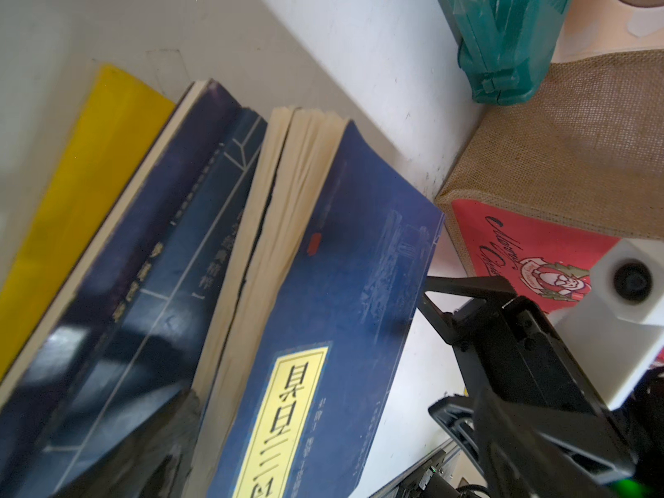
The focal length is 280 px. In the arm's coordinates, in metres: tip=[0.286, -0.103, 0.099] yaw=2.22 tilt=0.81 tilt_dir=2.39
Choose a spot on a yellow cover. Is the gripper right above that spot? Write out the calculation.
Yellow cover: at (126, 113)
Where the gripper would land: (295, 369)
Offset right in the image ≈ -0.028 m
Offset up in the image ≈ 0.089 m
Image right, in the arm's axes = (cos(yaw), sin(yaw)) = (cos(2.22), sin(2.22)) = (-0.605, 0.797)
Image up, in the arm's axes = (-sin(yaw), cos(yaw)) = (-0.797, -0.605)
Move = offset right × image right + offset up × image up = -0.028 × (-0.605, 0.797) + 0.089 × (-0.797, -0.605) = (-0.054, -0.076) m
Target = tip + move = (0.286, -0.103) + (-0.054, -0.076) = (0.232, -0.179) m
Length of the move = √((-0.054)² + (-0.076)²) = 0.093 m
Lined up (within 0.02 m)? 0.093 ≥ 0.02, so no
